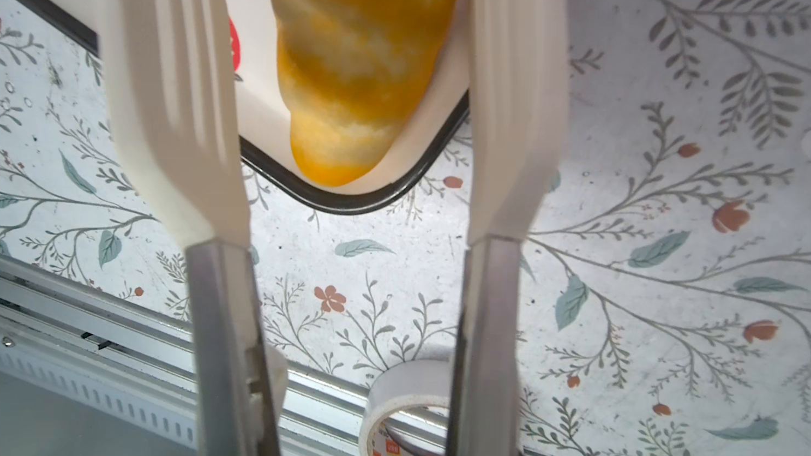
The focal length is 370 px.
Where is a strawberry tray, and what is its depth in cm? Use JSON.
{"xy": [342, 203], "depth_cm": 16.1}
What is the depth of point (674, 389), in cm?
17.9
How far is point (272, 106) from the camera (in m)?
0.16
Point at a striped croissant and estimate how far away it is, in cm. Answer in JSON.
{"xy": [354, 39], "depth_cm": 11.0}
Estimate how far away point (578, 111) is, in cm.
14.1
